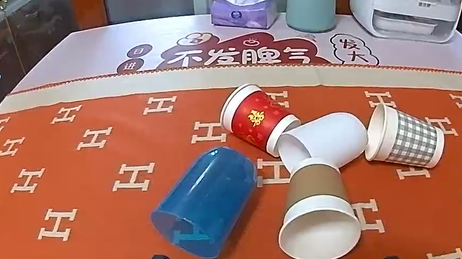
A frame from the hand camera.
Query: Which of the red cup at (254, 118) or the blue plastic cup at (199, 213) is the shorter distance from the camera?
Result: the blue plastic cup
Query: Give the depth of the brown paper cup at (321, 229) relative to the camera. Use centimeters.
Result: 30.4 cm
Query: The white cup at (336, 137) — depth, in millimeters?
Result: 356 mm
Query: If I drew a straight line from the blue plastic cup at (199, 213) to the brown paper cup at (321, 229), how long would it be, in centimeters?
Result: 11.6 cm
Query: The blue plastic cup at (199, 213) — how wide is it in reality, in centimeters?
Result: 6.6 cm
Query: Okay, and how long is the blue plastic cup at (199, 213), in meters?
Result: 0.114 m
